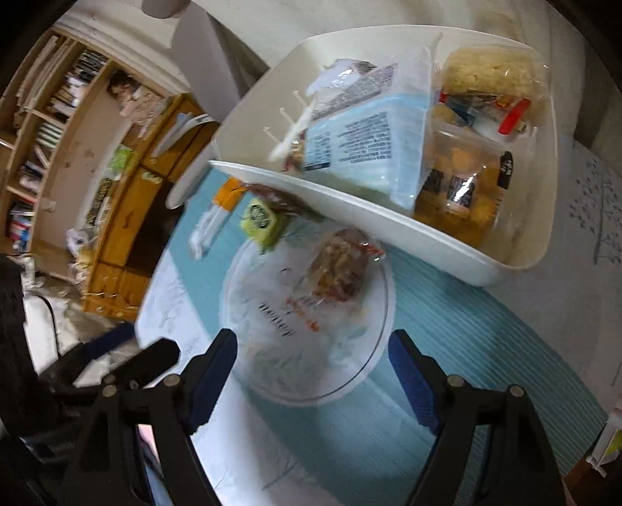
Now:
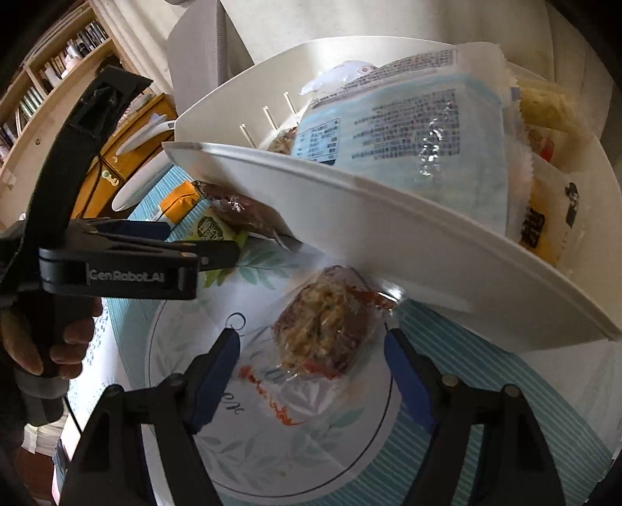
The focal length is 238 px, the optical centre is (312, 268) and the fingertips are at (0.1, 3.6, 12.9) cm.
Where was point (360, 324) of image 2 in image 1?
[360, 265]
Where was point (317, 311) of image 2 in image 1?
[332, 259]
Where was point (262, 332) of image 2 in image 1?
[303, 279]
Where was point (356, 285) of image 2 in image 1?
[359, 240]
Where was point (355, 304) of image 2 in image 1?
[357, 252]
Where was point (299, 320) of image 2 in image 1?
[321, 265]
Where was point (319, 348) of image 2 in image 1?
[334, 281]
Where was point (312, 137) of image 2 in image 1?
[315, 144]
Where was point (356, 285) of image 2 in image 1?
[358, 240]
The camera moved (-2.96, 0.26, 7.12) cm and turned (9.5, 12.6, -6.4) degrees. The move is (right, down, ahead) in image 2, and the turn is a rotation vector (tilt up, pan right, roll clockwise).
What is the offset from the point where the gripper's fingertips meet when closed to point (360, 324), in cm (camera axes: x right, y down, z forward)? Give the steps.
Same point in image 1: (360, 265)
Lens distortion: small
Without the rotation = (360, 265) rotated by (-9.5, -12.6, 6.4) degrees = (305, 307)
Shift in x = 305 - 360 = -55 px
Pixels from centre = 305 - 312 = -7 px
Depth = (focal length * move right - pixels from centre * move ahead) / shift = (238 * (-2.96) - (-7) * 7.12) / (-55) = (-704.48 - (-49.84)) / (-55) = -654.64 / (-55) = 11.9 cm
Right of the camera = (x - centre x) * depth / focal length = (360 - 312) * 11.9 / 238 = 2.4 cm
Down from the camera = (y - centre y) * depth / focal length = (324 - 268) * 11.9 / 238 = 2.8 cm
From the fingertips = (right, down, depth) - fingertips = (2.4, 2.8, 11.9) - (0.1, 3.6, 12.9) = (2.3, -0.8, -1.0) cm
Would the fingertips close on that exact spot? maybe
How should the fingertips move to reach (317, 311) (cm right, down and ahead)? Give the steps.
Same point in image 1: (332, 259)
Lens distortion: small
Without the rotation = (332, 259) rotated by (-9.5, -12.6, 6.4) degrees = (278, 298)
Shift in x = 278 - 317 = -39 px
Pixels from centre = 278 - 312 = -34 px
Depth = (focal length * move right - pixels from centre * move ahead) / shift = (238 * (-2.96) - (-34) * 7.12) / (-39) = (-704.48 - (-242.08)) / (-39) = -462.4 / (-39) = 11.9 cm
Right of the camera = (x - centre x) * depth / focal length = (317 - 312) * 11.9 / 238 = 0.2 cm
Down from the camera = (y - centre y) * depth / focal length = (311 - 268) * 11.9 / 238 = 2.1 cm
From the fingertips = (right, down, depth) - fingertips = (0.2, 2.1, 11.9) - (0.1, 3.6, 12.9) = (0.1, -1.5, -1.0) cm
Would the fingertips close on that exact spot? maybe
